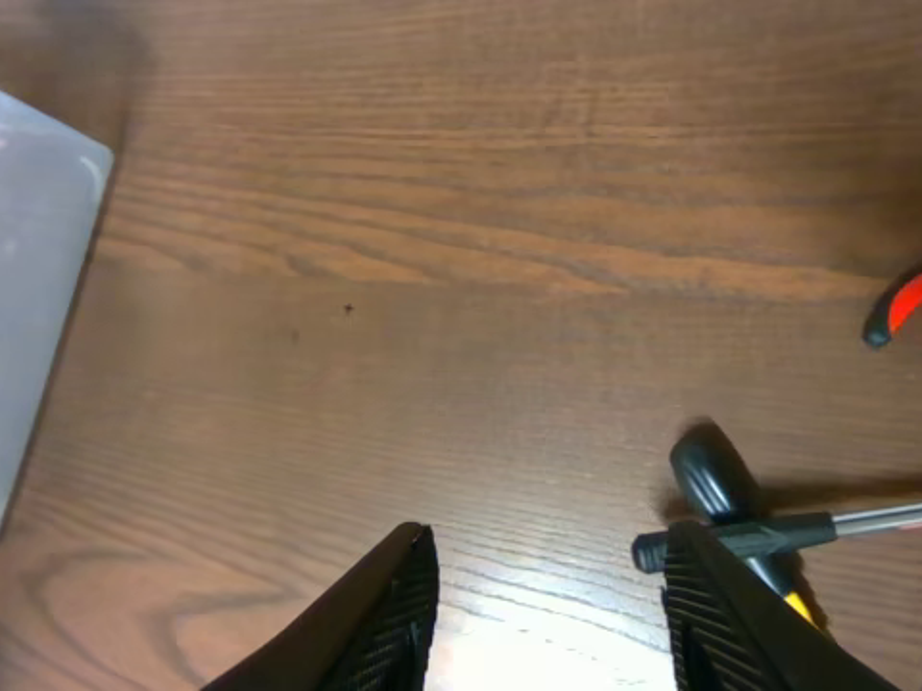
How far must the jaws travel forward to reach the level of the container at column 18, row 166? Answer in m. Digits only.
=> 0.306
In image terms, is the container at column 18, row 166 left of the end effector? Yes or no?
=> yes
